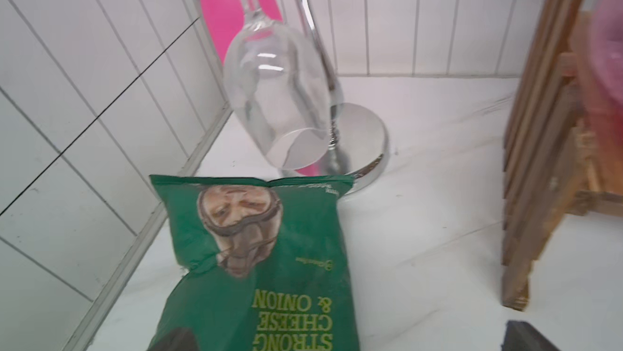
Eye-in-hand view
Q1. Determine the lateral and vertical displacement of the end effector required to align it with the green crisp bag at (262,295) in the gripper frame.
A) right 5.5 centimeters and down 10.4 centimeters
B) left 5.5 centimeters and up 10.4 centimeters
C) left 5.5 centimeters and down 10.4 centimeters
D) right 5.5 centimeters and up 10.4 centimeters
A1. C

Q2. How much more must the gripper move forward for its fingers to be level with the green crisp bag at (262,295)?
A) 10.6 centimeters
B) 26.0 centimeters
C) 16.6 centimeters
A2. A

